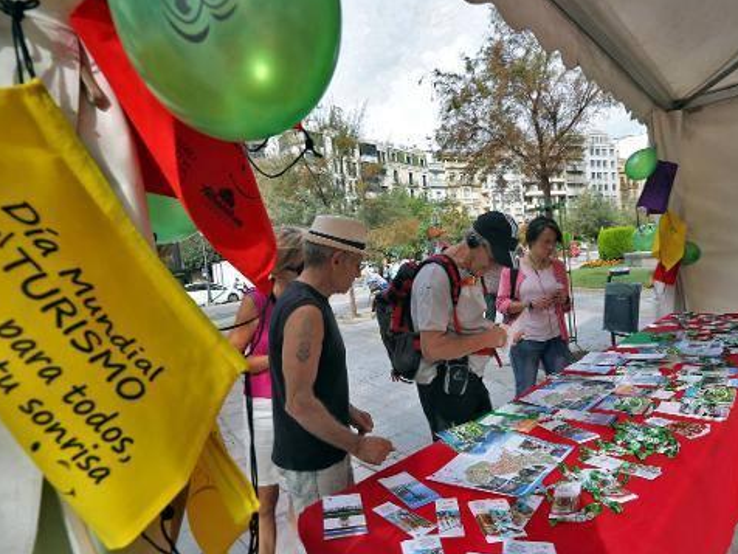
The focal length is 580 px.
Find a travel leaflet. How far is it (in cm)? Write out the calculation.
Position in the image: (405, 519)
Endpoints: (377, 506), (430, 531)
Apparent span = √((430 − 377)² + (531 − 506)²) = 59 px
Real span ≈ 16.7 cm
Depth = focal length × real span ÷ apparent span = 580 × 16.7 ÷ 59 = 164.2 cm
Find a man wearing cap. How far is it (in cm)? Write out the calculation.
Position in the image: (472, 329)
Endpoints: (436, 432), (482, 214)
Apparent span = √((482 − 436)² + (432 − 214)²) = 223 px
Real span ≈ 100.4 cm
Depth = focal length × real span ÷ apparent span = 580 × 100.4 ÷ 223 = 261.1 cm
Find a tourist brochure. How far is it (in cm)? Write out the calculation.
Position in the image: (504, 466)
Endpoints: (430, 478), (571, 450)
Apparent span = √((571 − 430)² + (478 − 450)²) = 144 px
Real span ≈ 48.2 cm
Depth = focal length × real span ÷ apparent span = 580 × 48.2 ÷ 144 = 194.1 cm
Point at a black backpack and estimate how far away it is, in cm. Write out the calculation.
Position in the image: (402, 315)
Endpoints: (391, 379), (434, 255)
Apparent span = √((434 − 391)² + (379 − 255)²) = 131 px
Real span ≈ 62.0 cm
Depth = focal length × real span ÷ apparent span = 580 × 62.0 ÷ 131 = 274.5 cm
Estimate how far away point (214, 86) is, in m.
1.063
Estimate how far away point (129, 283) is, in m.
1.081
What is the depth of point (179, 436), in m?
1.098
